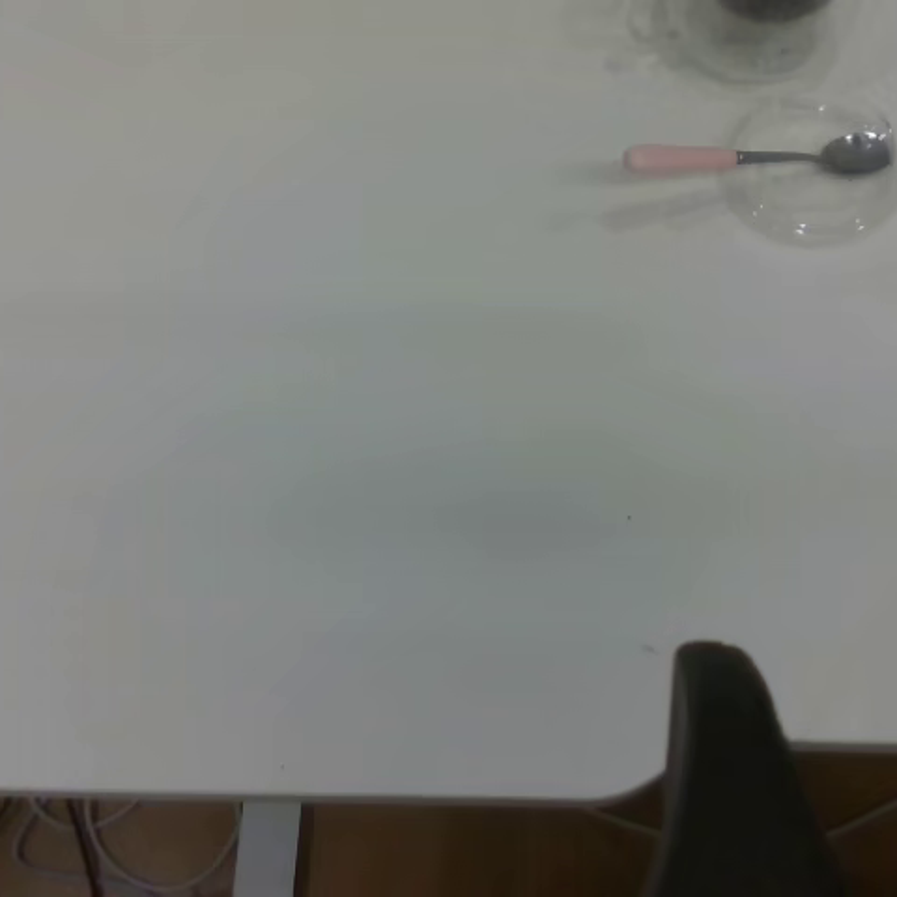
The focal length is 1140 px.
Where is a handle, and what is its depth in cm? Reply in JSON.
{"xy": [645, 159], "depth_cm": 57.6}
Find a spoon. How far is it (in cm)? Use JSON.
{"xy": [853, 154], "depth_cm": 57.1}
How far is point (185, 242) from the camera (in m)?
0.554
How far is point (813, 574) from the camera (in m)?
0.481
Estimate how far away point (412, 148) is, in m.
0.580
